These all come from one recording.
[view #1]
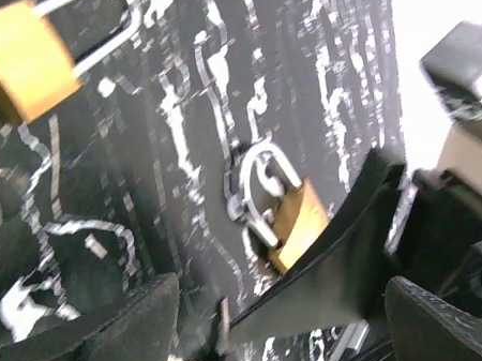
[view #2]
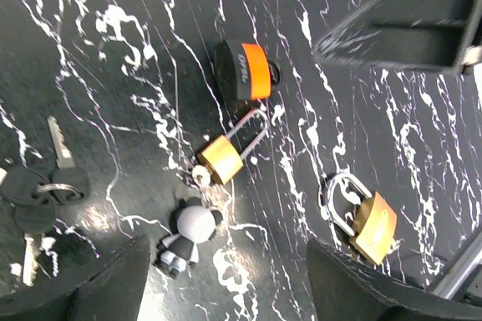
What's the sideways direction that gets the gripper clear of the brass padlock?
left
